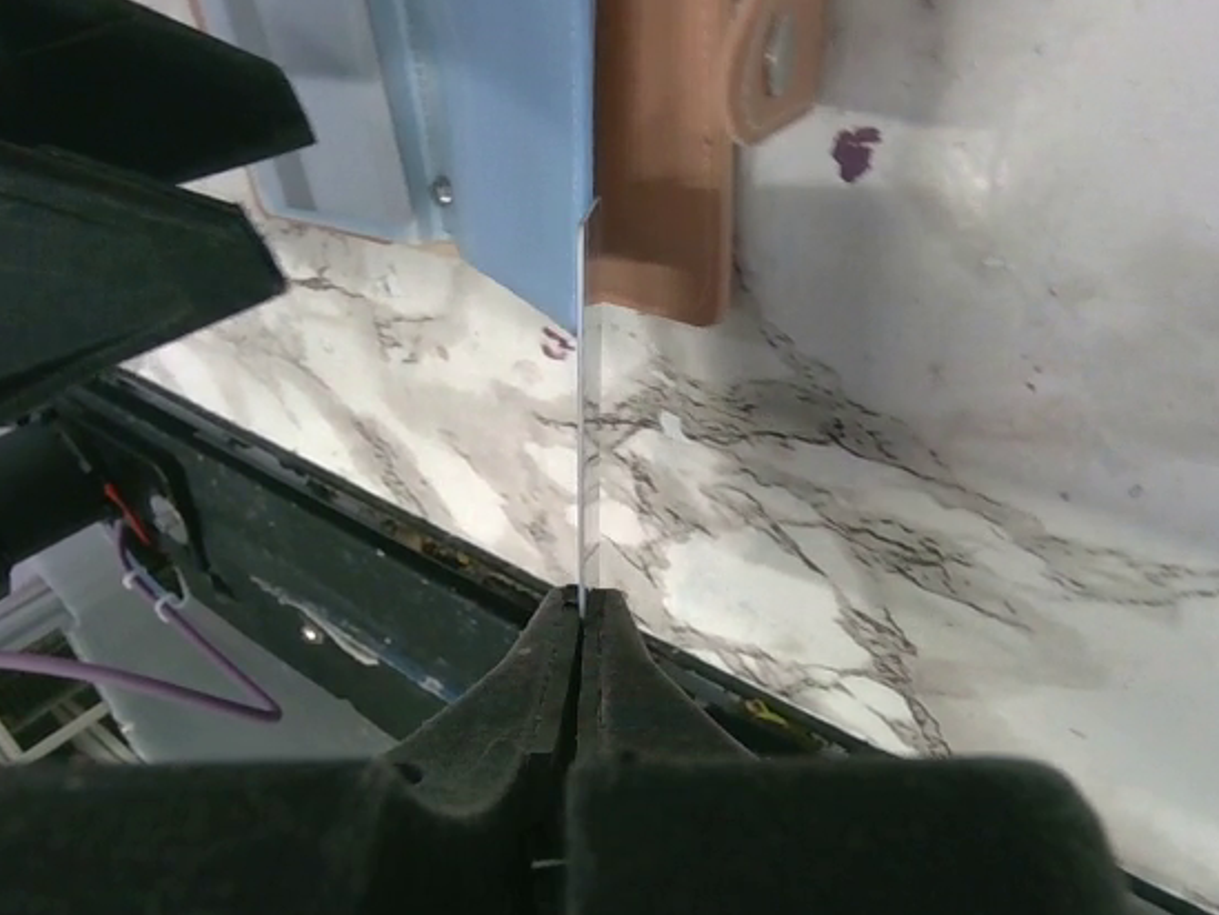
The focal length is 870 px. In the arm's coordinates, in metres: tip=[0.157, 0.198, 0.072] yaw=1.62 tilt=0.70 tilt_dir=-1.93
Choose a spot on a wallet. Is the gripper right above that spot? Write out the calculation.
Wallet: at (489, 94)
Going straight down, the gripper lands at: (773, 449)
Error right in the picture ≈ -0.057 m
Error up in the picture ≈ 0.069 m
Picture right, in the arm's axes = (cos(yaw), sin(yaw)) = (cos(1.62), sin(1.62)) = (-0.049, 0.999)
Picture up, in the arm's axes = (-sin(yaw), cos(yaw)) = (-0.999, -0.049)
Move = error right × picture right + error up × picture up = -0.057 × (-0.049, 0.999) + 0.069 × (-0.999, -0.049) = (-0.066, -0.060) m
Goal = tip + move = (0.157, 0.198) + (-0.066, -0.060) = (0.091, 0.138) m
Length of the move = √((-0.066)² + (-0.060)²) = 0.089 m
Lined up (within 0.02 m)? 0.089 ≥ 0.02, so no
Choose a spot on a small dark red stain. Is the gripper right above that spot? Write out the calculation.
Small dark red stain: at (853, 145)
Going straight down, the gripper lands at: (773, 449)
Error right in the picture ≈ 0.010 m
Error up in the picture ≈ 0.065 m
Picture right, in the arm's axes = (cos(yaw), sin(yaw)) = (cos(1.62), sin(1.62)) = (-0.049, 0.999)
Picture up, in the arm's axes = (-sin(yaw), cos(yaw)) = (-0.999, -0.049)
Move = error right × picture right + error up × picture up = 0.010 × (-0.049, 0.999) + 0.065 × (-0.999, -0.049) = (-0.065, 0.007) m
Goal = tip + move = (0.157, 0.198) + (-0.065, 0.007) = (0.092, 0.205) m
Length of the move = √((-0.065)² + 0.007²) = 0.065 m
Lined up (within 0.02 m)? 0.065 ≥ 0.02, so no
